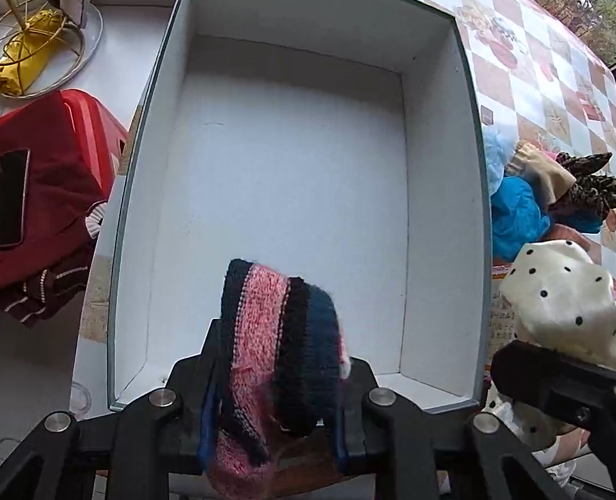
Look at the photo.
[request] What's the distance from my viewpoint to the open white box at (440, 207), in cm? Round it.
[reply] Estimated at 24 cm.
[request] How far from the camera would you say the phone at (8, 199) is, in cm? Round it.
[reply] 40 cm, roughly.
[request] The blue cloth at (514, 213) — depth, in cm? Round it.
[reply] 27 cm or so.
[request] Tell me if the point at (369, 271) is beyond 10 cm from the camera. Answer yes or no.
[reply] yes
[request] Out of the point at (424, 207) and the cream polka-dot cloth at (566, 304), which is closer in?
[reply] Closer: the cream polka-dot cloth at (566, 304)
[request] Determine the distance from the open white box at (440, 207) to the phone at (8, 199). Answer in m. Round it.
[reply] Just about 0.58 m.
